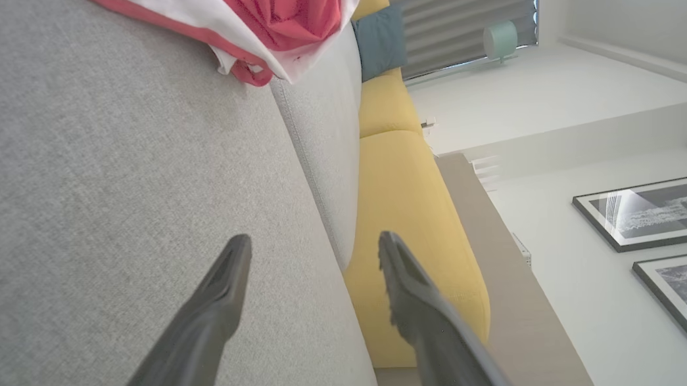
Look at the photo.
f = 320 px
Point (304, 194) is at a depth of 43 cm.
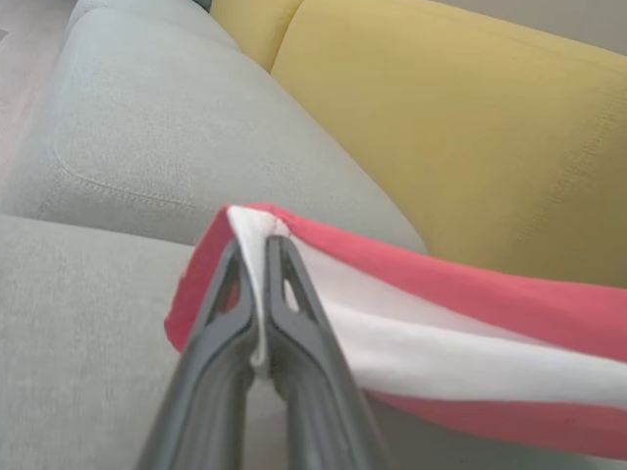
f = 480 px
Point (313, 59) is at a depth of 129 cm.
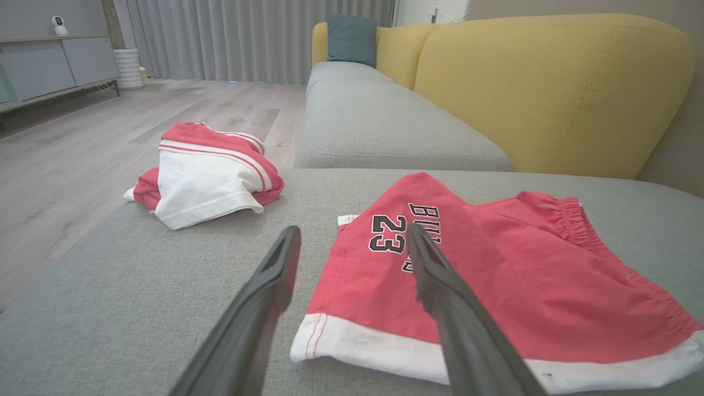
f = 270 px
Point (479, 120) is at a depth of 90 cm.
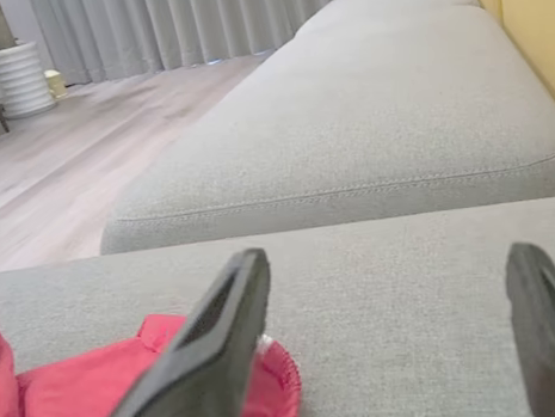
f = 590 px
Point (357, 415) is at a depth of 24 cm.
